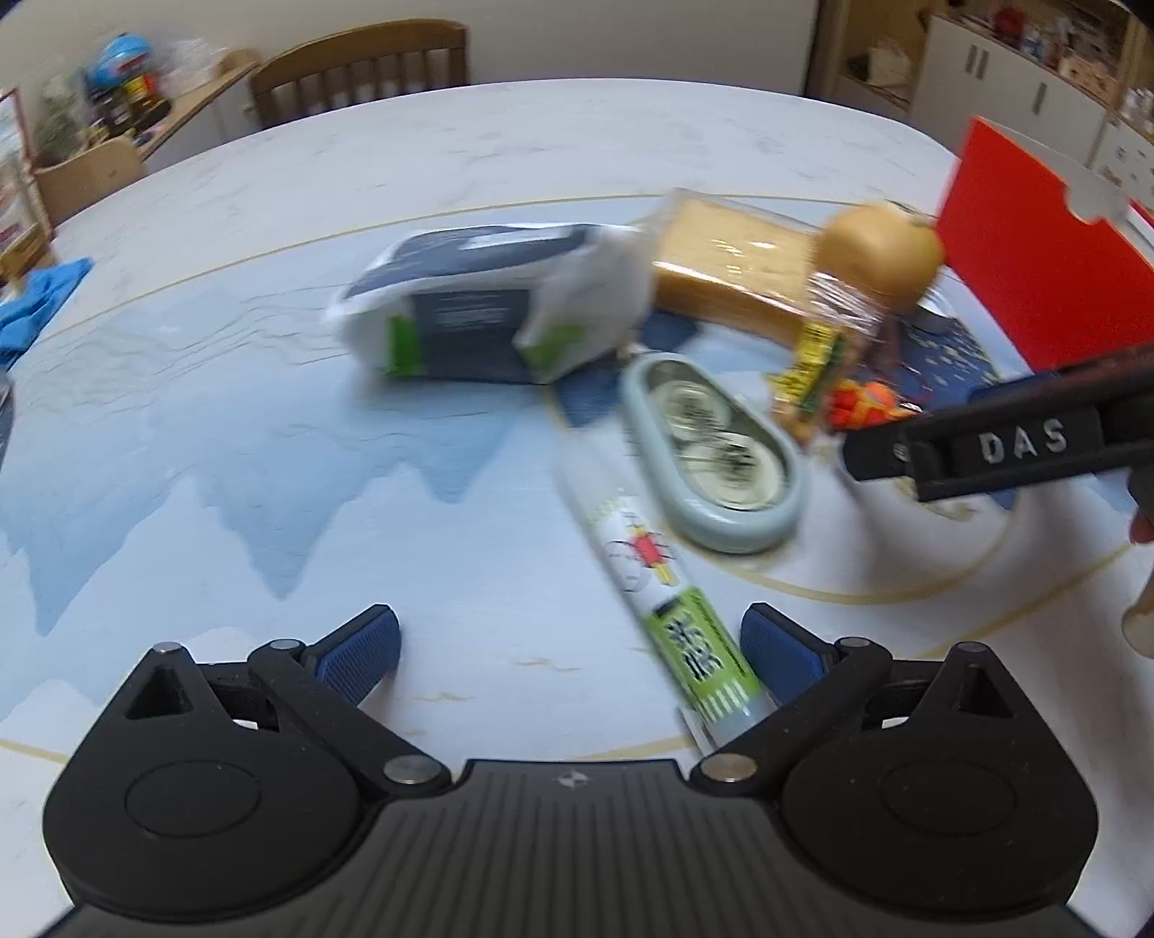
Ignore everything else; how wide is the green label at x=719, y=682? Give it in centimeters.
My estimate is 1.9 cm.
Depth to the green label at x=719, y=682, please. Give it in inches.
It's roughly 5.3 in from the lens.
